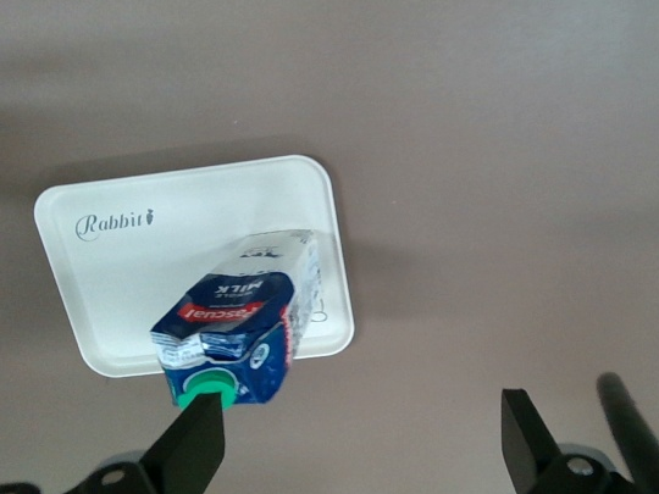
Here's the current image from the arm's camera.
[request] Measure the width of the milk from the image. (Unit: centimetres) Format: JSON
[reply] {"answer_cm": 9.6}
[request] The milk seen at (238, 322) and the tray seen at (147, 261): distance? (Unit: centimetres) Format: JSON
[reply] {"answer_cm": 23.5}
